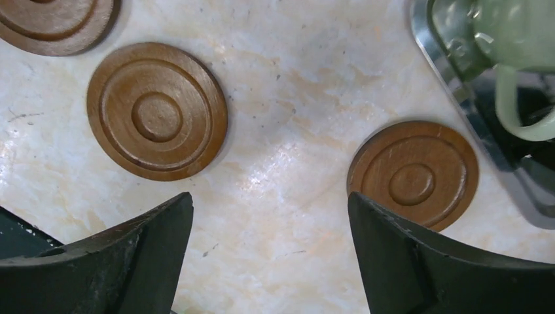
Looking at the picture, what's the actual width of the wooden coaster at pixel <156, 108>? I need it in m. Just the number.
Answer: 0.109
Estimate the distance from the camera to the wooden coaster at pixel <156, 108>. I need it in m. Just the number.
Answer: 0.224
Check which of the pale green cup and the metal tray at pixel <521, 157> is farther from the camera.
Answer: metal tray
